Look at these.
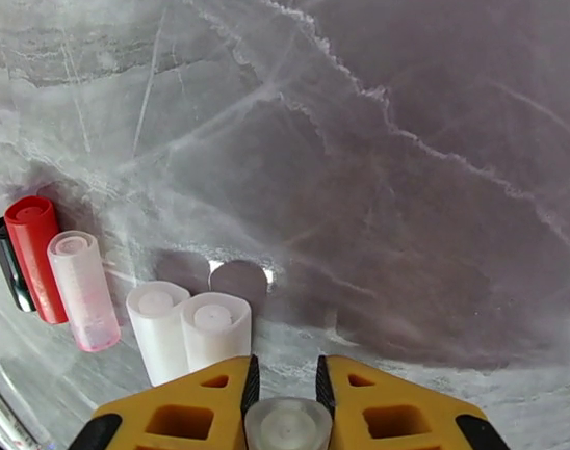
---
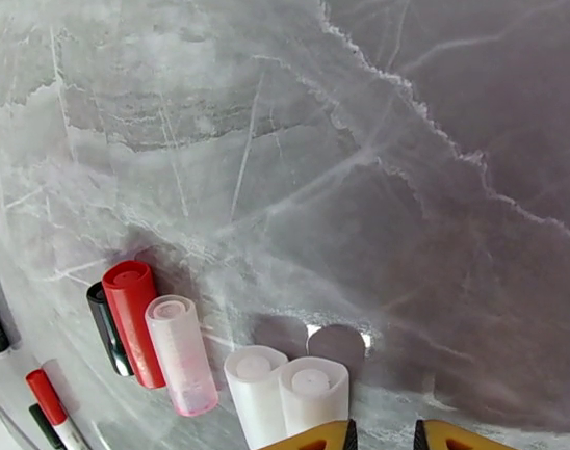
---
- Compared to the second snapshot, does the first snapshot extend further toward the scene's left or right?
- right
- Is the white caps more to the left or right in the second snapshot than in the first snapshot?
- right
